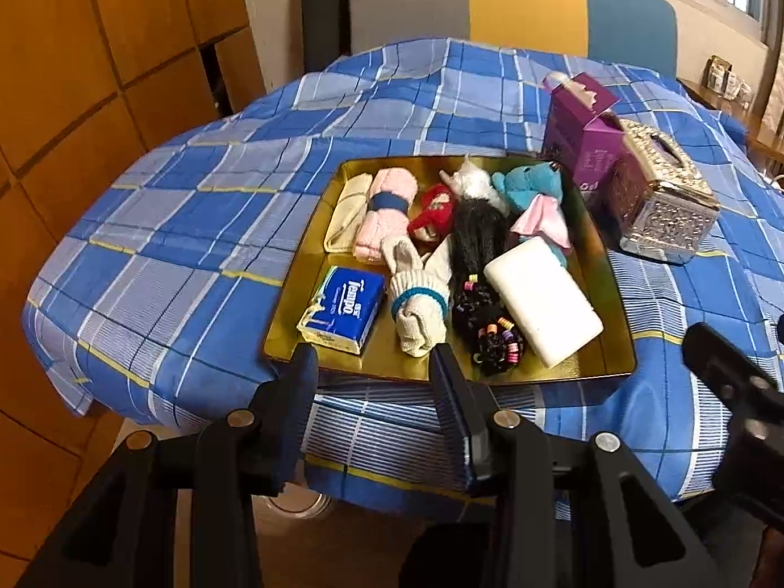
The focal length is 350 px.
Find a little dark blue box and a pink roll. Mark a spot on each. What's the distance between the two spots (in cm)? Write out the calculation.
Little dark blue box: at (337, 320), depth ≈ 27.8 cm
Pink roll: at (391, 194), depth ≈ 36.7 cm
Gap across the image ≈ 12.7 cm
Depth gap = 36.7 − 27.8 = 8.9 cm
Straight-line distance = √(gap across the image² + depth gap²) = √(12.7² + 8.9²) = 15.5 cm
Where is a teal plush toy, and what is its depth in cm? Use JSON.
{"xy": [523, 184], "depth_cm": 33.4}
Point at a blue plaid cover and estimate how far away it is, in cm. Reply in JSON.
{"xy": [147, 312], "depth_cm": 34.6}
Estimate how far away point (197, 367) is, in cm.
29.0
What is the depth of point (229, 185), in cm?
51.4
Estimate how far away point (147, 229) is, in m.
0.462
